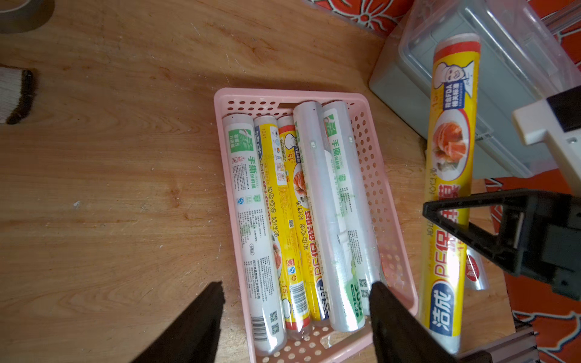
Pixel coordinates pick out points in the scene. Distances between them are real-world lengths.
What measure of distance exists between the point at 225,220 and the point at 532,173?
65.4 cm

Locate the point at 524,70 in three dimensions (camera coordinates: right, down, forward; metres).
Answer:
(0.371, -0.159, 0.324)

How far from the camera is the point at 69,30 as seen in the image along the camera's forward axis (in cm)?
28.0

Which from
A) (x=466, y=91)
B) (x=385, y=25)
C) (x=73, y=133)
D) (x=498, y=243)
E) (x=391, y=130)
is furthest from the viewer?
(x=385, y=25)

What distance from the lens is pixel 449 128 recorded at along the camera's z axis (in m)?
0.22

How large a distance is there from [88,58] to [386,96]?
537 millimetres

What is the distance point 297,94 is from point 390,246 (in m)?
0.28

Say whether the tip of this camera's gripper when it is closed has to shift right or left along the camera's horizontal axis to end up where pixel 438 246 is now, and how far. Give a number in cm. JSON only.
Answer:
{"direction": "right", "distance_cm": 15.6}

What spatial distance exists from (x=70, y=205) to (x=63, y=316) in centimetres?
11.5

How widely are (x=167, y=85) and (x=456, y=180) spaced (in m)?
0.40

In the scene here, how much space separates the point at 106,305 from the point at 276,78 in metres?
0.40

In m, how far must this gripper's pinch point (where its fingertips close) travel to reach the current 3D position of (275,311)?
0.20

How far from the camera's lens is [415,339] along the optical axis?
6.2cm

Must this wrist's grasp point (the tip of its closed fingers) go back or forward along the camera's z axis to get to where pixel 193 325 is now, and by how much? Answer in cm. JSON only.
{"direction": "back", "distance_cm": 2.6}

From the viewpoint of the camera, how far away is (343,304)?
0.883 feet

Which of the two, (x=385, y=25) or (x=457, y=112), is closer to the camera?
(x=457, y=112)

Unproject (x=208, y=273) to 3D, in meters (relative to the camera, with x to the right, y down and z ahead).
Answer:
(-0.119, 0.129, 0.286)

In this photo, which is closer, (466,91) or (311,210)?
(466,91)

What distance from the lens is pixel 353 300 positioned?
0.894ft

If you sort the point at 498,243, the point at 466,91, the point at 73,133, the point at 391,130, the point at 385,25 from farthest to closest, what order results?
the point at 385,25
the point at 391,130
the point at 73,133
the point at 466,91
the point at 498,243

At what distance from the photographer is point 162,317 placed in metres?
0.26

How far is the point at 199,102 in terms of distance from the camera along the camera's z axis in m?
0.33

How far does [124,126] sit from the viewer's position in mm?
282

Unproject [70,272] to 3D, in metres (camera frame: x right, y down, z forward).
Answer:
(-0.257, 0.105, 0.234)

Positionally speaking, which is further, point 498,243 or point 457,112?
point 457,112

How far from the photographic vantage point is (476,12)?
0.30m

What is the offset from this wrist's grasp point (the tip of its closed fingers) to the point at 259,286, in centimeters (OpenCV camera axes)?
(-4.3, 8.3, 16.8)
